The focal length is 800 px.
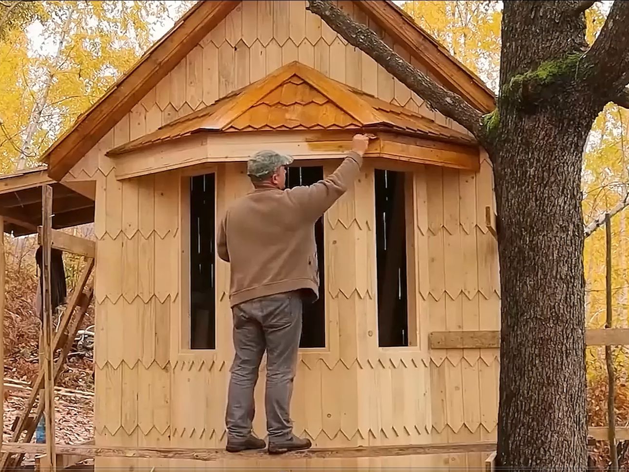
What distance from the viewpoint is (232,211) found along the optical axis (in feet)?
17.2

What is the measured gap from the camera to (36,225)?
8.29 meters

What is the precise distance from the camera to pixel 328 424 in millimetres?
5826

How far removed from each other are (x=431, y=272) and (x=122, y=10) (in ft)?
44.7

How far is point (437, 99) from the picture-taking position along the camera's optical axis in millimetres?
5234

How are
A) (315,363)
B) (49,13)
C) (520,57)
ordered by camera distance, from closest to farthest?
(520,57) → (315,363) → (49,13)

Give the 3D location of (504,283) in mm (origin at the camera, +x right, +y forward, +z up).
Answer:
(1184, 5026, -294)

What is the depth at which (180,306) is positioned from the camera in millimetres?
6322

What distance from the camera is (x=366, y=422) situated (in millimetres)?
5827

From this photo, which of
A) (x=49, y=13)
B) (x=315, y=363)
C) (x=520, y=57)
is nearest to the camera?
(x=520, y=57)

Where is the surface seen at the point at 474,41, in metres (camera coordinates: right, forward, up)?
(3.05, 15.42, 3.73)

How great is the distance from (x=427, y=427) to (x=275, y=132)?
8.23 ft

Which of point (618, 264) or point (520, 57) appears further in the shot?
point (618, 264)

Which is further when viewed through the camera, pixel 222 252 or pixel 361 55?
pixel 361 55

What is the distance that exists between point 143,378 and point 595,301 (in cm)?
905

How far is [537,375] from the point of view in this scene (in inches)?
190

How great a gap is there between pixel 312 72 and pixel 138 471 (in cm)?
342

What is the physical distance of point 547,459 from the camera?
15.8 feet

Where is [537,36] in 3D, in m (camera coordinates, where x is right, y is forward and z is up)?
(1.36, 4.92, 1.22)

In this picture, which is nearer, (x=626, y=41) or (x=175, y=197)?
(x=626, y=41)

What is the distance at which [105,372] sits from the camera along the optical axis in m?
6.41

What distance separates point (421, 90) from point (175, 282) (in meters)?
2.50

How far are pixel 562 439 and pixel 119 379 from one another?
3.42 m
